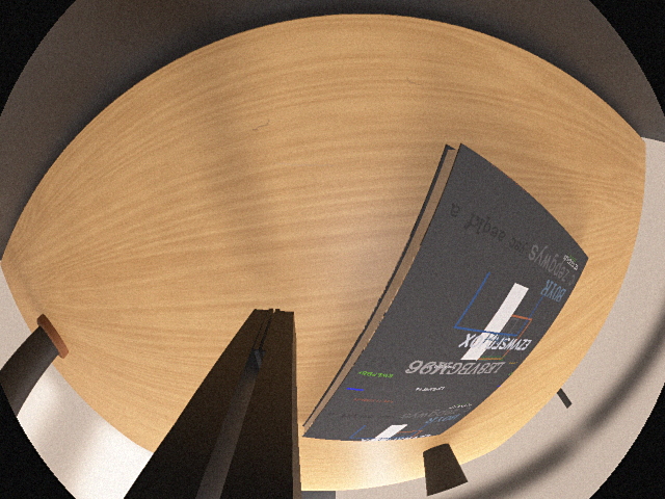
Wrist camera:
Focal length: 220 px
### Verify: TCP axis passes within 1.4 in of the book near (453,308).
no

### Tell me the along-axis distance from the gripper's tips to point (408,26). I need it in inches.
0.4 in forward.

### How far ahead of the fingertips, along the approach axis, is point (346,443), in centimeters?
Close to 1.6 cm.

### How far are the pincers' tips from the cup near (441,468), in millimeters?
371 mm away.

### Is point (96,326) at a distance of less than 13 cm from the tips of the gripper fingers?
no

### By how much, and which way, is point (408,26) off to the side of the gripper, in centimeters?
Maybe 5.9 cm to the right.

